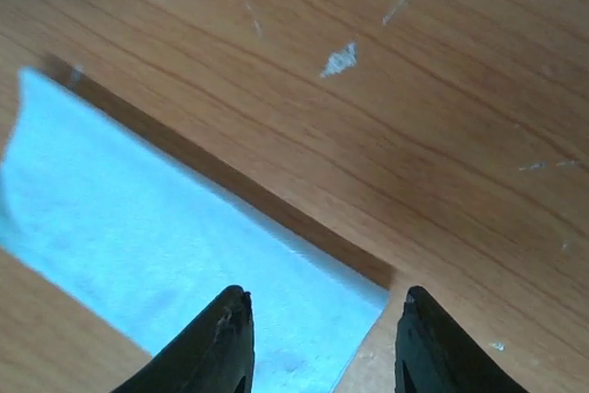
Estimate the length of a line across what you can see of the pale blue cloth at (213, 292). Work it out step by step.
True size ≈ 14.0 cm
Endpoints: (4, 159), (341, 373)
Apparent size = √((341 - 4)² + (373 - 159)²) = 399 px
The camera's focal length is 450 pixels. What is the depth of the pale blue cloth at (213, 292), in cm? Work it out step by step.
Depth = focal length × true size / apparent size = 450 × 14.0 / 399 = 15.8 cm
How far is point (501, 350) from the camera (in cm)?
12.9
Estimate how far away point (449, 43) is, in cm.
12.9
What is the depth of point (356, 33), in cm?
13.4
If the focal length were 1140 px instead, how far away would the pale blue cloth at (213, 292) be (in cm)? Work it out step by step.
Depth = focal length × true size / apparent size = 1140 × 14.0 / 399 = 40.0 cm
